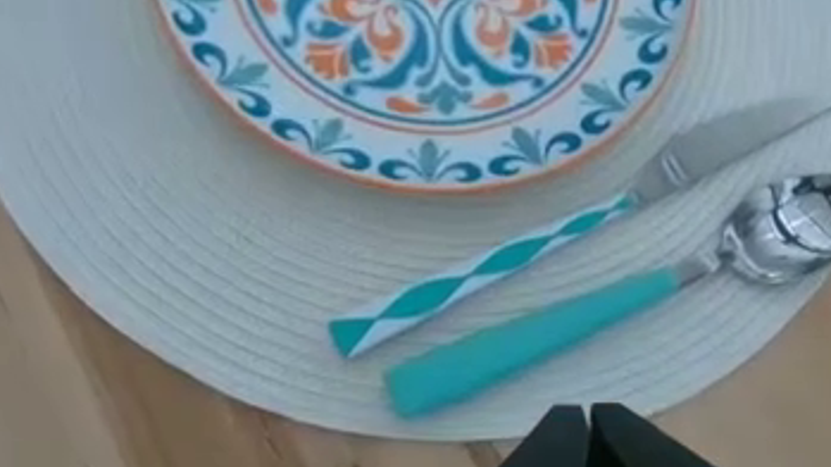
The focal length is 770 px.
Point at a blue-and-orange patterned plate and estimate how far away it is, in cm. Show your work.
Location: (427, 15)
Opposite edges: (170, 30), (684, 30)
Apparent size = 684 − 170 = 514 px
Actual size ≈ 18.5 cm
Depth = focal length × actual size / apparent size = 770 × 18.5 / 514 = 27.7 cm
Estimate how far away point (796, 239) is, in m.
0.275
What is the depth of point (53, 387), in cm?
24.9
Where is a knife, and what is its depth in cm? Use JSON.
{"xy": [703, 151], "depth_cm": 29.9}
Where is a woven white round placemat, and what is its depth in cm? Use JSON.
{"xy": [210, 241], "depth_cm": 26.4}
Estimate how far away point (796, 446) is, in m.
0.285
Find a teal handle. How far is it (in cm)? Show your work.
Location: (439, 380)
Opposite edges: (390, 398), (680, 282)
Apparent size = √((680 − 390)² + (398 − 282)²) = 312 px
Actual size ≈ 11.2 cm
Depth = focal length × actual size / apparent size = 770 × 11.2 / 312 = 27.6 cm
